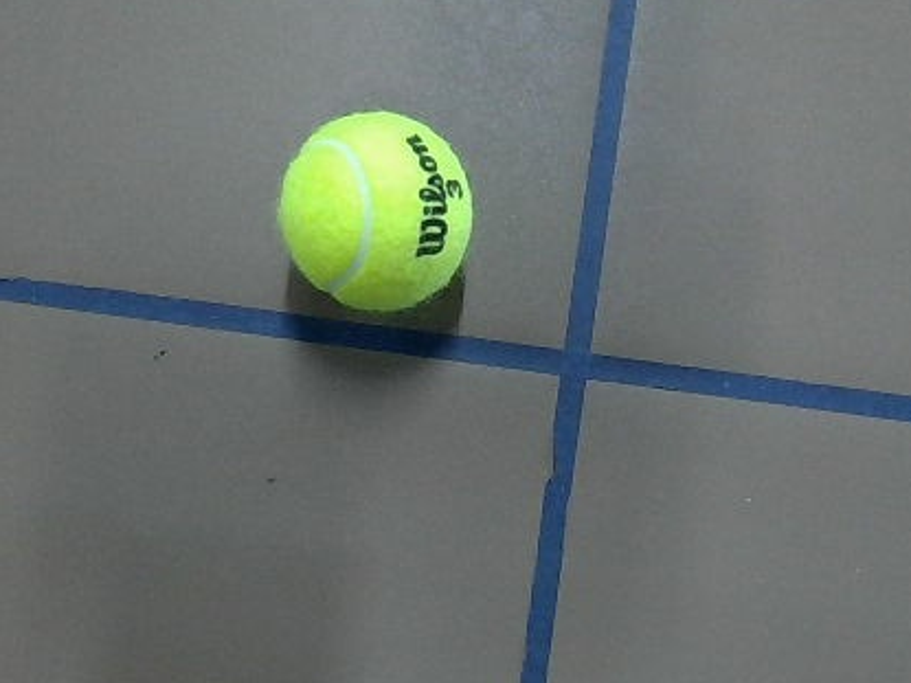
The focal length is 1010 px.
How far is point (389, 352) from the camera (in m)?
0.391
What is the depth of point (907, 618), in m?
0.386
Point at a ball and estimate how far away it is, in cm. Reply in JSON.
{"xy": [376, 192], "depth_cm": 32.8}
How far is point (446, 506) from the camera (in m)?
0.388
